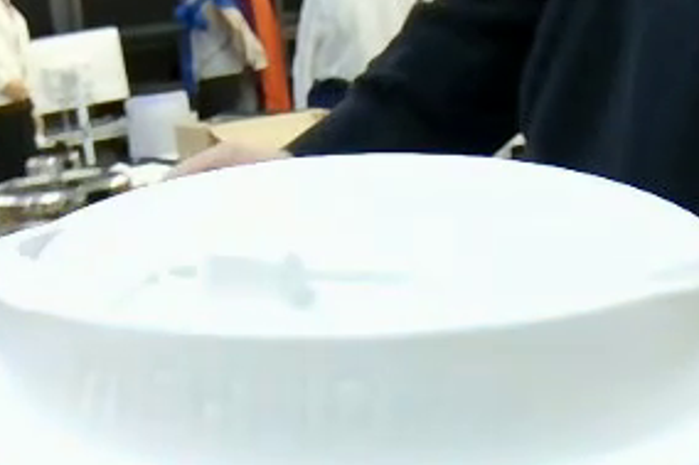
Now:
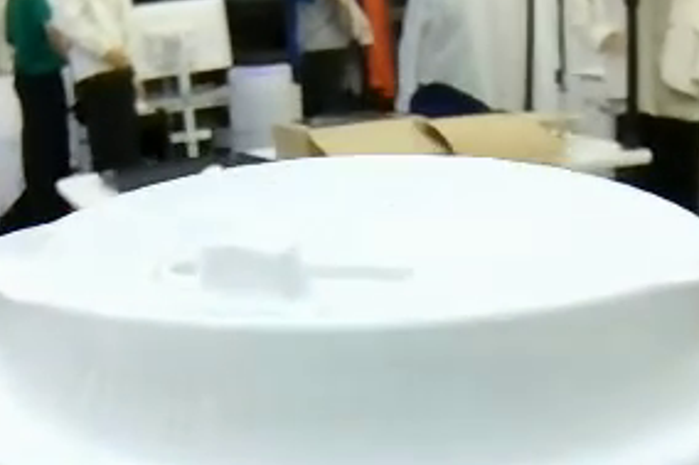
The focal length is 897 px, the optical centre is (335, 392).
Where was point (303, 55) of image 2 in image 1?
[199, 83]
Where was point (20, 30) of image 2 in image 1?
out of view
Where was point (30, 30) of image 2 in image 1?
out of view
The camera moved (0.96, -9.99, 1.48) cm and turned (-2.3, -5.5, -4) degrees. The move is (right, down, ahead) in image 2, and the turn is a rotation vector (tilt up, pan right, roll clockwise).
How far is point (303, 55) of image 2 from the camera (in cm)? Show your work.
Match in image 1: (199, 83)
Lens distortion: too large to triangulate
Depth by eye: about 536.7 cm
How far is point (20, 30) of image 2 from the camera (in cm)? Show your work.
Match in image 1: out of view, so can't triangulate
Depth by eye: about 410.5 cm
